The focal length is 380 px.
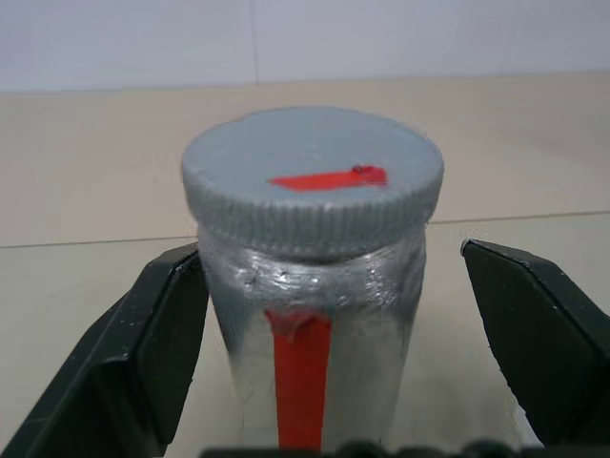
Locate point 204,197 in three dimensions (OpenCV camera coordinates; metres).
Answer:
(-0.016, -0.005, 0.060)

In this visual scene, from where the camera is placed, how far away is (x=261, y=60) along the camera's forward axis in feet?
1.638

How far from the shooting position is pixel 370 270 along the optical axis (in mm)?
62

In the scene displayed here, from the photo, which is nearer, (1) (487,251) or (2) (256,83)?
(1) (487,251)

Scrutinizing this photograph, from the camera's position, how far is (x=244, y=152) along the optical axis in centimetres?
6.8

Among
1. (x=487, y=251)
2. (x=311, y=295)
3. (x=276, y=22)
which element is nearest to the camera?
(x=311, y=295)

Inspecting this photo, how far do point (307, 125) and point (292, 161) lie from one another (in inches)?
0.61

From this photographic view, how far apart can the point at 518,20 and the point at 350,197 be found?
57.6 cm

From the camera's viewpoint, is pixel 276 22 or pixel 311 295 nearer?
pixel 311 295

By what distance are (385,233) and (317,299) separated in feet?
0.049

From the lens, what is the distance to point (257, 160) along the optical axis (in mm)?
65

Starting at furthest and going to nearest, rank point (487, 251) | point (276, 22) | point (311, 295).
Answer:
point (276, 22)
point (487, 251)
point (311, 295)

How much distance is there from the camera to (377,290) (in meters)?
0.065

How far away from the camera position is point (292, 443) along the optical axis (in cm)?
7.5

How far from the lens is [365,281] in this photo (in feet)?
0.204

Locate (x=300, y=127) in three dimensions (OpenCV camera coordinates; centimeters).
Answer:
(-0.1, -2.0, 7.5)

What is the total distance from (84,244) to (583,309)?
229 millimetres

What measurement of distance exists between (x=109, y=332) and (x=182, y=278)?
17 millimetres

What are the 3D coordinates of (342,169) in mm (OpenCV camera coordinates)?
(6, -10, 61)

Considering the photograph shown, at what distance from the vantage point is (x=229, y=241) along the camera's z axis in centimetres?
6.1

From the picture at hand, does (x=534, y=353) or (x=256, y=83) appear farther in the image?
(x=256, y=83)

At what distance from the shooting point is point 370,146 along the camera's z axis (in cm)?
7.0

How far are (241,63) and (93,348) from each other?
50.6cm
